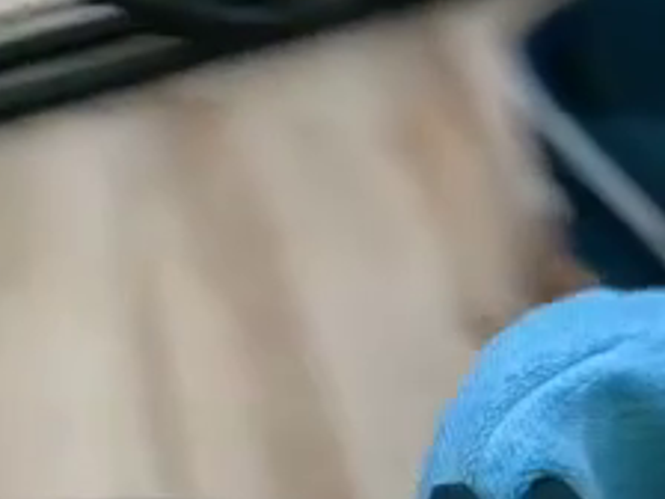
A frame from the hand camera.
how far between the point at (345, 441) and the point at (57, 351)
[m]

~0.206 m

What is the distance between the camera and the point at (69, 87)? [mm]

Estimated at 790 mm.

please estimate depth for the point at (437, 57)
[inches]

Close to 30.3 in.

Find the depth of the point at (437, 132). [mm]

Close to 715 mm.

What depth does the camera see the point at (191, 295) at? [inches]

Approximately 25.4 in.

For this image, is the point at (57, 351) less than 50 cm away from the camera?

No.

